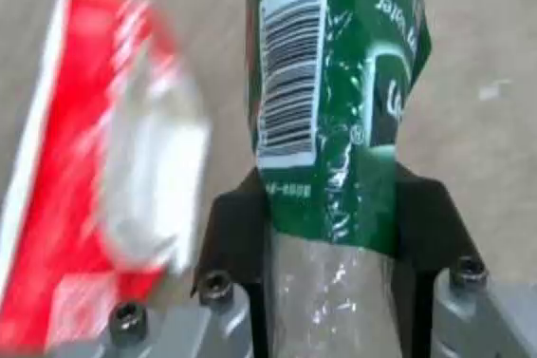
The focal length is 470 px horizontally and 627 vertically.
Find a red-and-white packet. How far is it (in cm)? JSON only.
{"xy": [135, 125], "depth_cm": 26.4}
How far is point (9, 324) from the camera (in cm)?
23.2
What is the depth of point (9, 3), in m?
0.277
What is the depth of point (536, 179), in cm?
39.7
